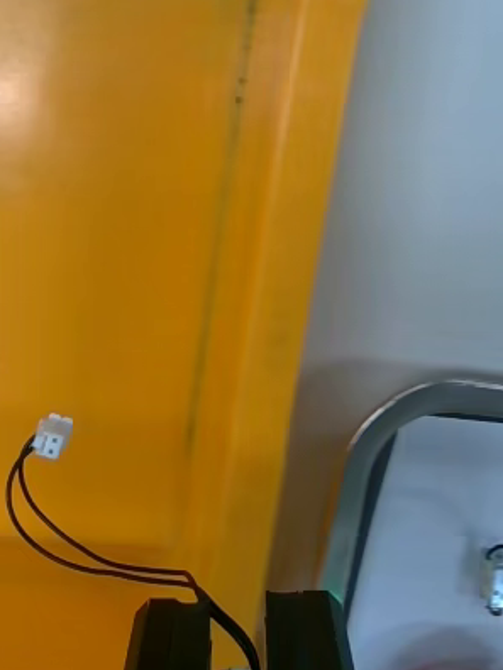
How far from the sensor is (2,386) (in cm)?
24.1

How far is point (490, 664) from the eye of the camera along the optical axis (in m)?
0.30

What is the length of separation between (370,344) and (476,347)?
43 mm

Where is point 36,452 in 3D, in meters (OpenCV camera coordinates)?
(-0.080, 0.044, 0.249)

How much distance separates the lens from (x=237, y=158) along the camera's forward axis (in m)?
0.23

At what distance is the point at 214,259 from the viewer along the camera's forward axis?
0.24 m

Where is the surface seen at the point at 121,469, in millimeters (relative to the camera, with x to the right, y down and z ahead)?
(-49, 51, 255)

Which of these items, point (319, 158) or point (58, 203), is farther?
point (58, 203)

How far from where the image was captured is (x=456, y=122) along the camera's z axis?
0.24 m

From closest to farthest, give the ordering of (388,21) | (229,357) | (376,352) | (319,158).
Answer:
(319,158), (229,357), (388,21), (376,352)

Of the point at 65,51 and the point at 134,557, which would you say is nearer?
the point at 65,51

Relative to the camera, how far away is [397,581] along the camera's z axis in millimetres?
285

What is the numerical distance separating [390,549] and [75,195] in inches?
7.40

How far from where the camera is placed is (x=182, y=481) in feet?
0.85

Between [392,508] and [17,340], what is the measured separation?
160 mm

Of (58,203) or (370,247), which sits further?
(370,247)

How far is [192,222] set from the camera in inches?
9.15

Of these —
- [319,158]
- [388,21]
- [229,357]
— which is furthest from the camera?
[388,21]

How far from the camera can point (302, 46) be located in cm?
16.0

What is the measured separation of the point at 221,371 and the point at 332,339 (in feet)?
0.18

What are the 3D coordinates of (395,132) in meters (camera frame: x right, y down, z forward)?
(0.052, -0.073, 0.235)

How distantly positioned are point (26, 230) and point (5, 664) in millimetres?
138

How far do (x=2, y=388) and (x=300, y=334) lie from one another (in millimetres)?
122
